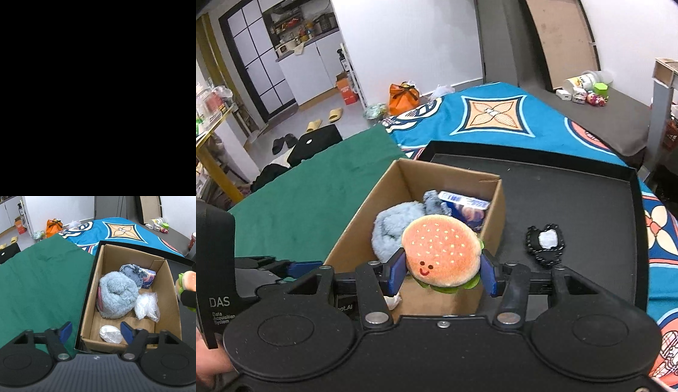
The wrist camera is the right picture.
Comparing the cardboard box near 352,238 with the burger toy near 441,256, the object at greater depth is the cardboard box.
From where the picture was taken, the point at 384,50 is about 110 cm away.
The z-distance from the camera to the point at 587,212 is 29 cm.
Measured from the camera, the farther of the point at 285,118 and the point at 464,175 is the point at 285,118.
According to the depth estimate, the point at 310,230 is 38 cm from the camera.
